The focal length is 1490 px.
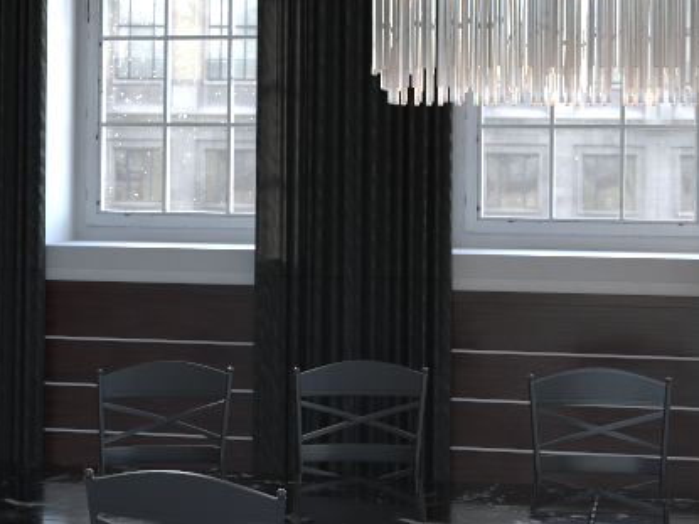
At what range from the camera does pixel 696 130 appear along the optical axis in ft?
17.9

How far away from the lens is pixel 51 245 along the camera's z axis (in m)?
5.72

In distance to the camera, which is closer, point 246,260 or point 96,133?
point 246,260

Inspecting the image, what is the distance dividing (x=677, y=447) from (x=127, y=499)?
9.11 feet

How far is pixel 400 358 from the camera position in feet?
17.6

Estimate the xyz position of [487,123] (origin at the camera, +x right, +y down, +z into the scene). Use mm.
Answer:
(525, -525, 5639)

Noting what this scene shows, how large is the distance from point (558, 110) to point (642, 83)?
7.64ft

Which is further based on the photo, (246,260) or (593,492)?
(246,260)

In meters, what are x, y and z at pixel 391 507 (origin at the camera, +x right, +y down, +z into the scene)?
(0.11, 0.60, 3.71)

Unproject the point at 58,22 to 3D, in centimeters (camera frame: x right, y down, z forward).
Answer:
(-114, -94, 584)

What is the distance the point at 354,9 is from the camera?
17.5ft

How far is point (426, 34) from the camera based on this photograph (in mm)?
3368

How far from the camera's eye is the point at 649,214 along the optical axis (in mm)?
5537

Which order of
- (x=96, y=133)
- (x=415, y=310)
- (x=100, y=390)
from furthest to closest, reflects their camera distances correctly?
(x=96, y=133) → (x=415, y=310) → (x=100, y=390)

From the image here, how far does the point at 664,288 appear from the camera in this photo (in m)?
5.19

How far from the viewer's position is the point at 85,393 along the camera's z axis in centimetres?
573

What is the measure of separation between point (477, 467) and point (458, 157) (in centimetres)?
116

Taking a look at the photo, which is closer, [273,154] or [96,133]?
[273,154]

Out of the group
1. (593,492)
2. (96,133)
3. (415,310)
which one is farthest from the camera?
(96,133)

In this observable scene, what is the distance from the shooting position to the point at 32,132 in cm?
563

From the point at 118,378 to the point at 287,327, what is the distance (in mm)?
1118

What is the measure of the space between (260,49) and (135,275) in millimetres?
980

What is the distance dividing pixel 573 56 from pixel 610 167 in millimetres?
2320
